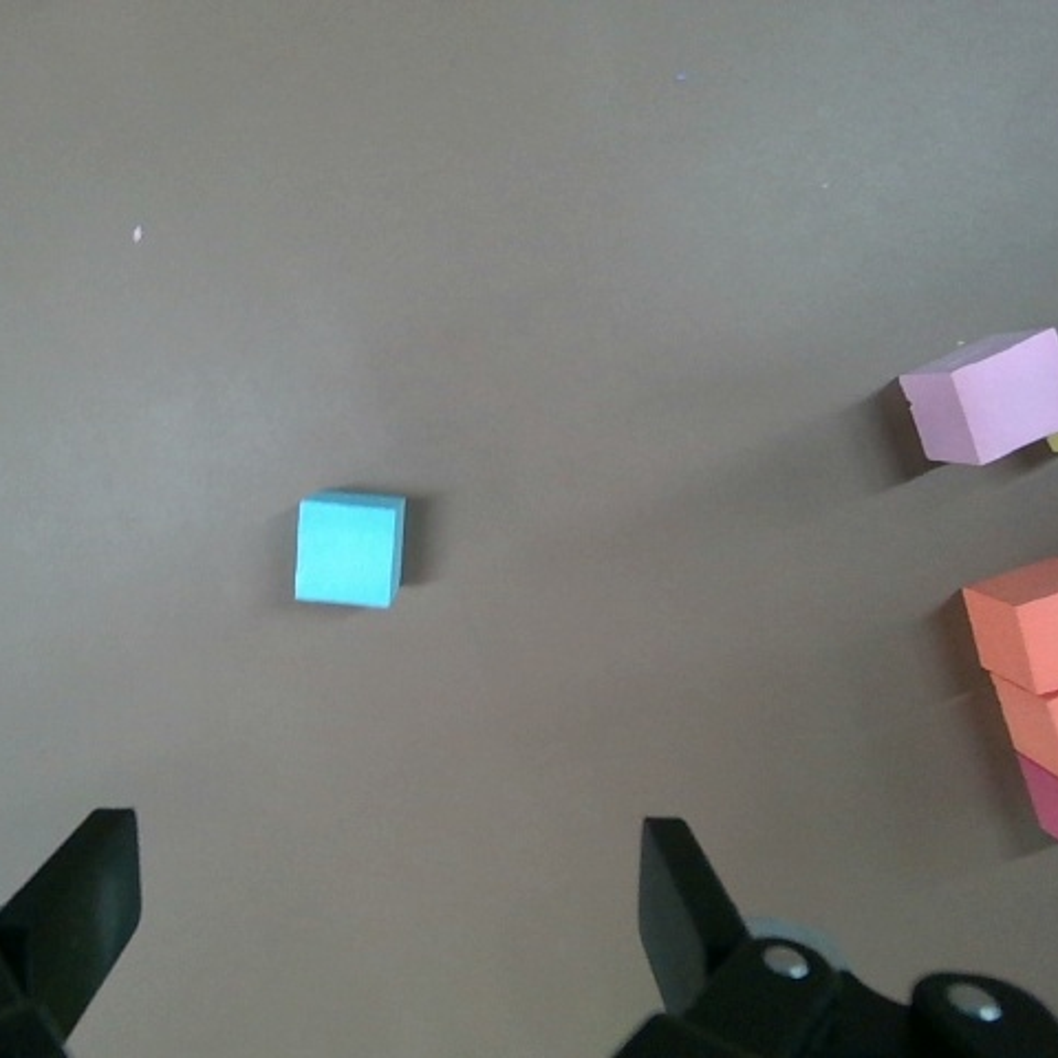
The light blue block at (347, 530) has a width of 2.5 in.
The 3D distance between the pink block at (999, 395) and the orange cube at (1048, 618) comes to 5.5 in.
